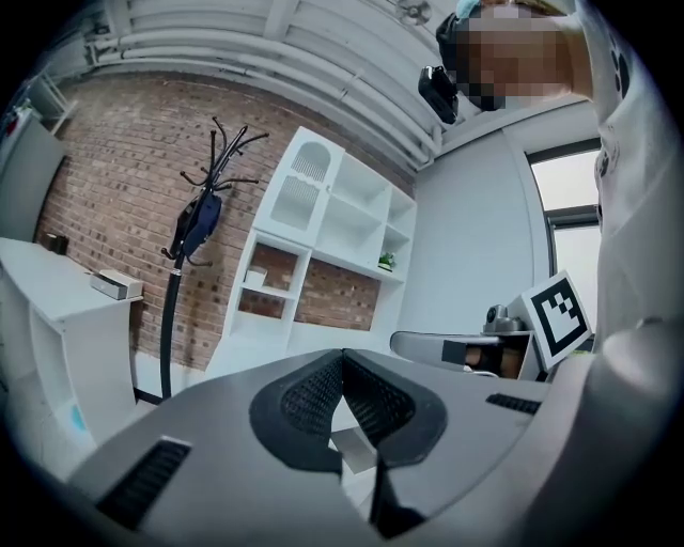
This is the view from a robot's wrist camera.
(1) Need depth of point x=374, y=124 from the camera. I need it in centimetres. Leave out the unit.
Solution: 118.9
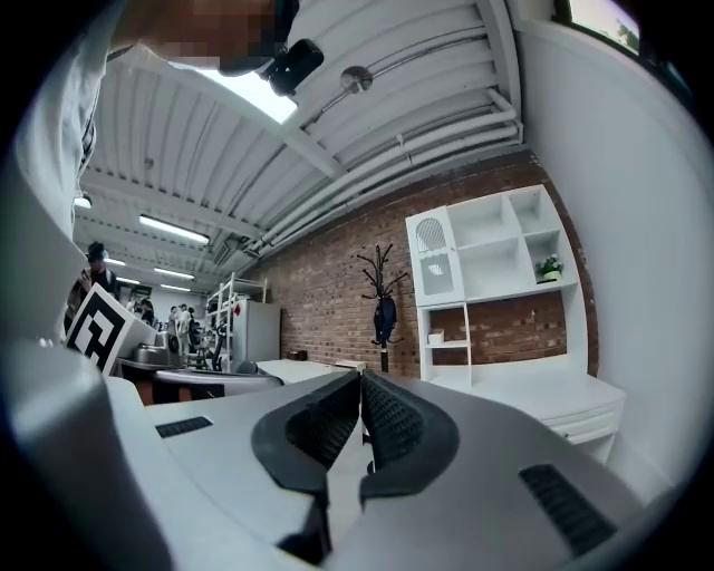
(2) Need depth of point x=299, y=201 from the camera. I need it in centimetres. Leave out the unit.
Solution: 228.5
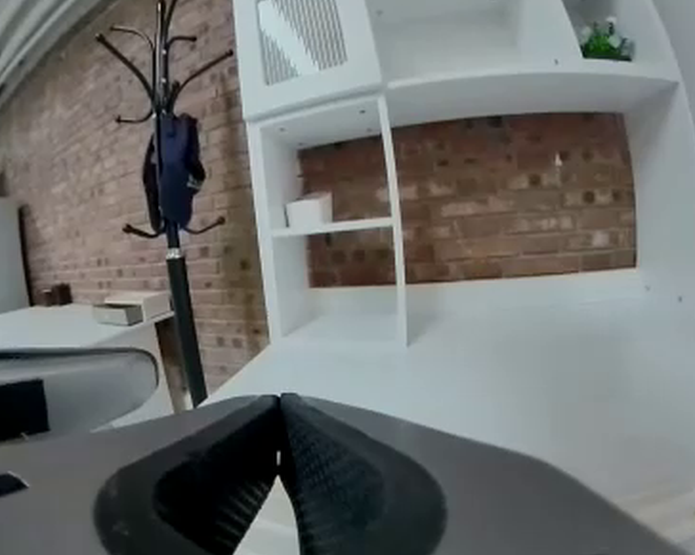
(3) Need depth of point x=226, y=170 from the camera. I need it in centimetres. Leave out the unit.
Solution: 93.3
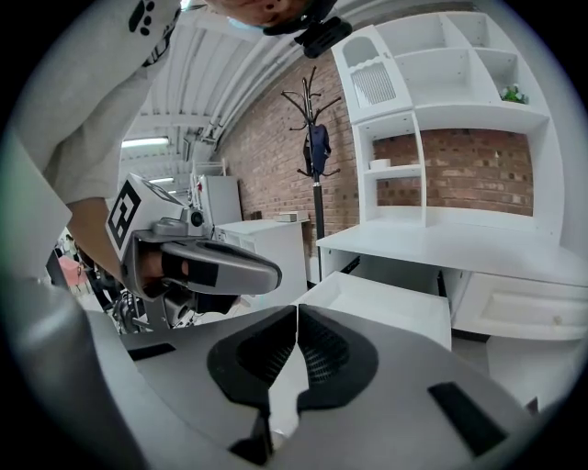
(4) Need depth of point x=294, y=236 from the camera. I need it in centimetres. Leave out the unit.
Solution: 122.6
